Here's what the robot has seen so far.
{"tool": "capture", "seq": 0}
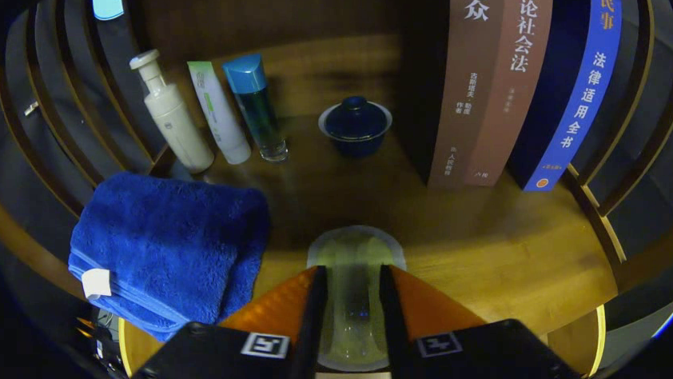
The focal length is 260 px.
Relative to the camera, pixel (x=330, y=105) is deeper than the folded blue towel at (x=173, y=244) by 177 millimetres.
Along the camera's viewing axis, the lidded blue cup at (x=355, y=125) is 242 millimetres out.
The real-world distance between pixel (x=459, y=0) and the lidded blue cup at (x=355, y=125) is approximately 162 millimetres.
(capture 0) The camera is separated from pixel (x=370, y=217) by 230 millimetres.
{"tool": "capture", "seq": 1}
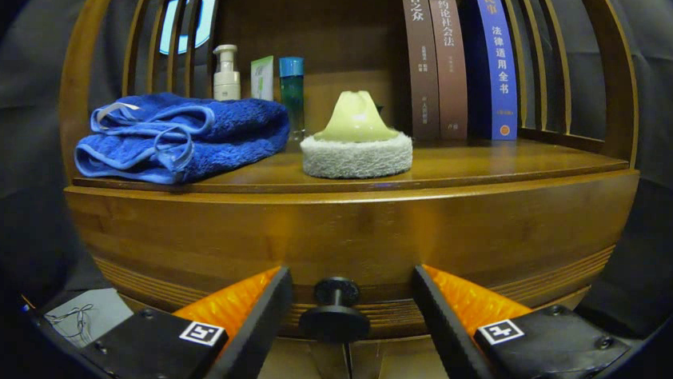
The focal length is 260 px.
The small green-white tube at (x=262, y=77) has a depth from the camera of 351 millimetres.
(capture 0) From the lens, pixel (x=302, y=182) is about 270 millimetres away.
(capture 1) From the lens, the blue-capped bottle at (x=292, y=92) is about 348 millimetres away.
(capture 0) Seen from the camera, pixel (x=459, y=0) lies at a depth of 98 millimetres.
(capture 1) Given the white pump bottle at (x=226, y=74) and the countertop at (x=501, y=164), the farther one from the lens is the white pump bottle.
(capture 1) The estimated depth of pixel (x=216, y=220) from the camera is 132 millimetres.
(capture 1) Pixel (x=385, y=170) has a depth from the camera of 144 millimetres.
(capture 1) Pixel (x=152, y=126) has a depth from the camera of 156 millimetres.
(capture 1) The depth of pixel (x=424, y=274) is 125 millimetres.
